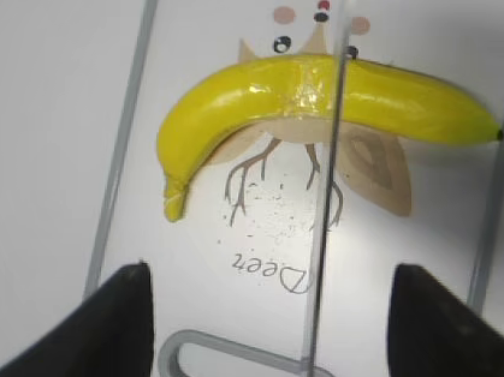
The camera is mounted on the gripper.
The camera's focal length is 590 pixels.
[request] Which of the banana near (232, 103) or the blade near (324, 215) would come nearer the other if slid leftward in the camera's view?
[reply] the blade
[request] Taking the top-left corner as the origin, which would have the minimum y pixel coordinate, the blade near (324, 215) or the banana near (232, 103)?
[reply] the banana
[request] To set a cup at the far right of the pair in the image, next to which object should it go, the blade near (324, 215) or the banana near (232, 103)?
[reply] the blade
